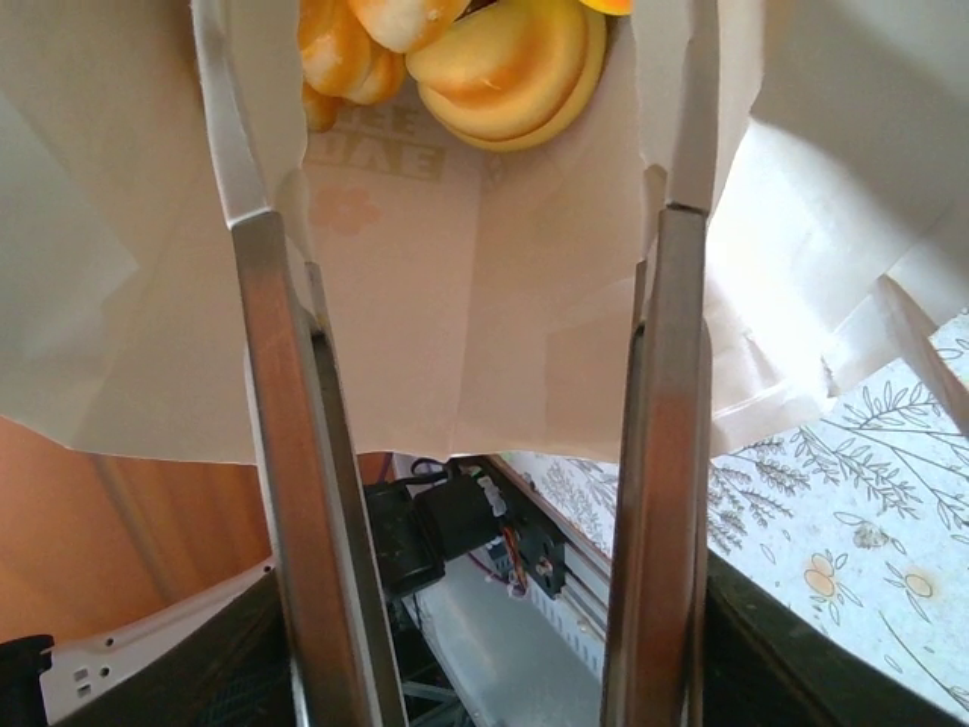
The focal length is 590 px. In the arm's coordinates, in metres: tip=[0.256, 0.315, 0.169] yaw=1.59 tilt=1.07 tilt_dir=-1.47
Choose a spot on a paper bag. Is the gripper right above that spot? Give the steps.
Paper bag: pixel (99, 329)
Going straight down, the gripper lands: right of the image
Error right in the image: about -0.138 m
Error up in the image: about -0.001 m
Image right, in the arm's axes = (cos(yaw), sin(yaw)) = (cos(1.59), sin(1.59)) = (-0.019, 1.000)
Image up, in the arm's axes = (-sin(yaw), cos(yaw)) = (-1.000, -0.019)
Move = error right * image right + error up * image up = -0.138 * (-0.019, 1.000) + (-0.001) * (-1.000, -0.019) = (0.004, -0.138) m
Target = tip + move = (0.256, 0.315) + (0.004, -0.138) = (0.260, 0.177) m
Distance to move = sqrt(0.004^2 + (-0.138)^2) = 0.138 m
Lined up (within 0.02 m)? 0.138 >= 0.02, so no
